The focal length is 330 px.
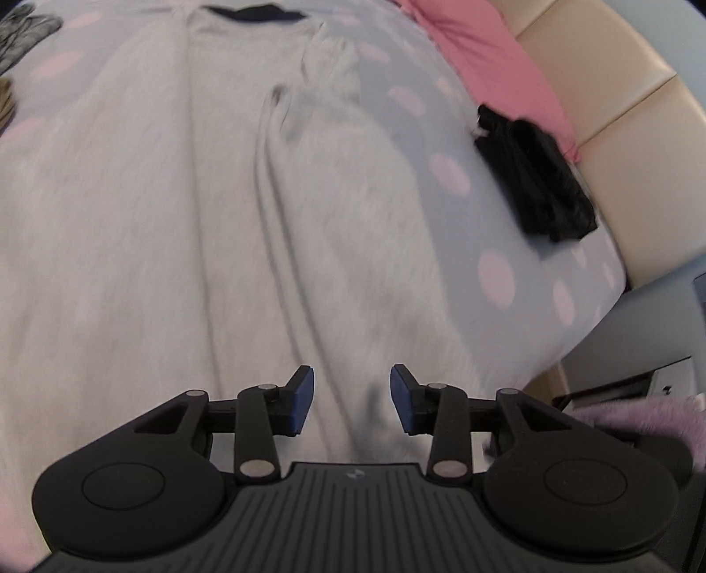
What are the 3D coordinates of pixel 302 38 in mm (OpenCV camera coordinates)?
(-75, -367, 362)

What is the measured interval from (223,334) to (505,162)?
0.462 m

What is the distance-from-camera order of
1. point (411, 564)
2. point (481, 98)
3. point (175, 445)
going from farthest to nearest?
point (481, 98) → point (175, 445) → point (411, 564)

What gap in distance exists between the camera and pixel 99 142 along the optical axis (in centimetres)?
17.0

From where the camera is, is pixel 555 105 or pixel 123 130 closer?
pixel 123 130

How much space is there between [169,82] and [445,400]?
0.990ft

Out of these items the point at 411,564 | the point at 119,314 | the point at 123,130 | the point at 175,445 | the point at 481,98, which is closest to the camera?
the point at 411,564

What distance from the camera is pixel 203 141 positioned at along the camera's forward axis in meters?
0.242

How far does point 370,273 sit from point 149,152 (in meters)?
0.188

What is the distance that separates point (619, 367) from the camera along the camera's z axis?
2.898 feet

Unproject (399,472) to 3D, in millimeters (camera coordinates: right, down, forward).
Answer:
(9, 36, 60)

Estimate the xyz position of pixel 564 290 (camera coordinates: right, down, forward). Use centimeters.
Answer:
(34.1, -0.7, 45.9)

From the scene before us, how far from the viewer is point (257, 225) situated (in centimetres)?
23.7

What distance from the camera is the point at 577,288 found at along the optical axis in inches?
19.40

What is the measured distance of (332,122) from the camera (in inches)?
11.33

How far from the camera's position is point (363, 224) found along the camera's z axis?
255mm

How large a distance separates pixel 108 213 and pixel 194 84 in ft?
0.639

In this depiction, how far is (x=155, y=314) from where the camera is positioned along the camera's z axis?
162 millimetres

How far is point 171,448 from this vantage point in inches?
2.41

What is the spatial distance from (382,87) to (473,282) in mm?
324

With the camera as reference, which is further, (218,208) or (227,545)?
(218,208)

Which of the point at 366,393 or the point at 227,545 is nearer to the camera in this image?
the point at 227,545

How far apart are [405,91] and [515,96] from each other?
0.392 m
